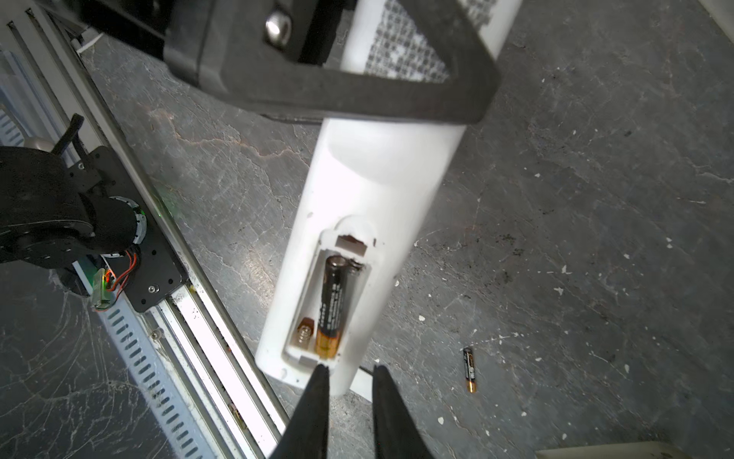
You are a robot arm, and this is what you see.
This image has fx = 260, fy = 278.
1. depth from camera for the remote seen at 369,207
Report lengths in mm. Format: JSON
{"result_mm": 94}
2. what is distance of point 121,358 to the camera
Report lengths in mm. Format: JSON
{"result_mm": 318}
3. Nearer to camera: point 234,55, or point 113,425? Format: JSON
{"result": "point 234,55"}
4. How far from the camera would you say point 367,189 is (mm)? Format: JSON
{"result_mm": 92}
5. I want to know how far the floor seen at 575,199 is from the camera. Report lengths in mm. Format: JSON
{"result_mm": 316}
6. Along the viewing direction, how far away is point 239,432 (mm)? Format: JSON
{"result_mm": 310}
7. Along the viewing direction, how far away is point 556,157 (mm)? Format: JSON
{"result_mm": 320}
